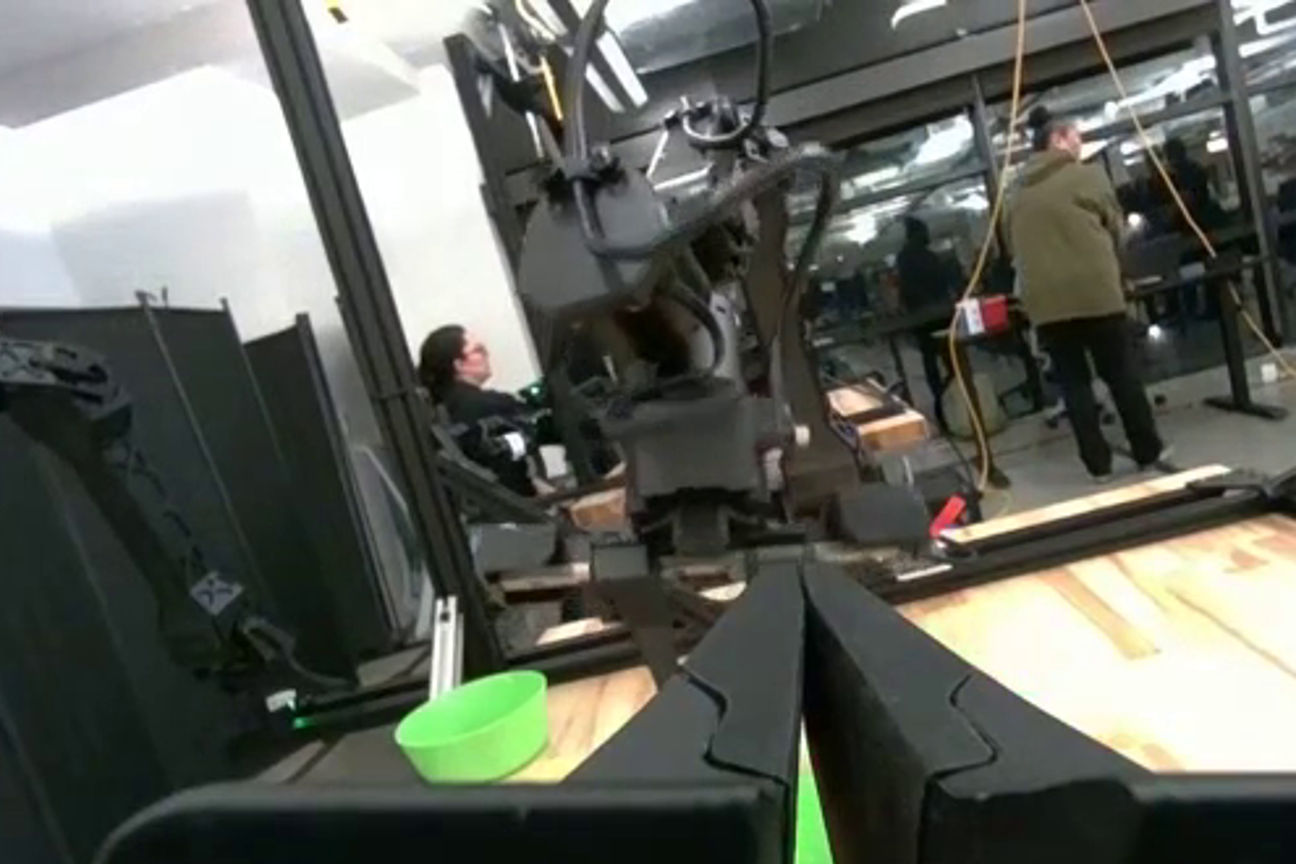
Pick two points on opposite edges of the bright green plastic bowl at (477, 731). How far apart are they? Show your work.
Real span: about 10.2 cm
Edges: (406, 756), (546, 710)
Span in the image = sqrt((546 - 406)^2 + (756 - 710)^2) = 147 px
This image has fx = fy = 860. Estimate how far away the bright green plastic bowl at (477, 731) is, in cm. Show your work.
Depth = focal length * real span / span in the image = 860 * 10.2 / 147 = 59.7 cm
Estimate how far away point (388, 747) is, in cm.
76.5
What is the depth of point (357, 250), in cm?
72.8
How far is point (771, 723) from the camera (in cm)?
6.6
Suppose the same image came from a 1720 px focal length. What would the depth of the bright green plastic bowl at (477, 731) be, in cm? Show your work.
Depth = focal length * real span / span in the image = 1720 * 10.2 / 147 = 119.3 cm
